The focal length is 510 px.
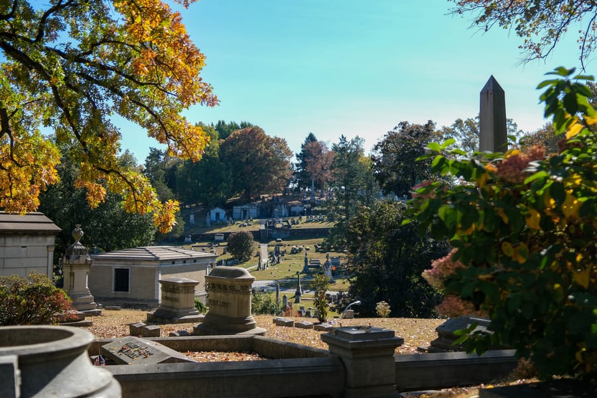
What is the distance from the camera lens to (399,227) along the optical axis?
26859mm

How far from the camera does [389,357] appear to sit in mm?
6172

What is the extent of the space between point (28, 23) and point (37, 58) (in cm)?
81

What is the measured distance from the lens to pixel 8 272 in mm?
18875

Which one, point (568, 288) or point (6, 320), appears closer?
point (568, 288)

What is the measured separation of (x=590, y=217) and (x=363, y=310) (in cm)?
2249

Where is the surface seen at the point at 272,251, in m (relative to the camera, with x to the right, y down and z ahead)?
(-3.02, 6.07, 58.47)

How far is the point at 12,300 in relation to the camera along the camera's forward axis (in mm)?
11672

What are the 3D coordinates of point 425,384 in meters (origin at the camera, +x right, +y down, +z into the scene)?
(1.64, 2.40, 6.56)

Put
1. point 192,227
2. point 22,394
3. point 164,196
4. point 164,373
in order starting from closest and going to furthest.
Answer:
point 22,394, point 164,373, point 164,196, point 192,227

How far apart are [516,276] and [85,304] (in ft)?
59.2

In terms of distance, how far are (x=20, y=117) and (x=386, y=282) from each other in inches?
723

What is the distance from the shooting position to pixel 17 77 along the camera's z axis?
11141 mm

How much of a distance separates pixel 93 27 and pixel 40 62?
1377 mm

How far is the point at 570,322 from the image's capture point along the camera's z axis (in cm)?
300

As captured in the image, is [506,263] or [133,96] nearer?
[506,263]

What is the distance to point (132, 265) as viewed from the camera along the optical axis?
28219 mm

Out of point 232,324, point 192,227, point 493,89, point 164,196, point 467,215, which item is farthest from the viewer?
point 192,227

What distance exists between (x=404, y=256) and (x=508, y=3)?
53.3 ft

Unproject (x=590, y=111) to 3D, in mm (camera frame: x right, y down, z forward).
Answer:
(1907, -575, 3322)

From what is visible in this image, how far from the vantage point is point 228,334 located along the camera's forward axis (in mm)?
12008

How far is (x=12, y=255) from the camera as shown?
19.0 meters
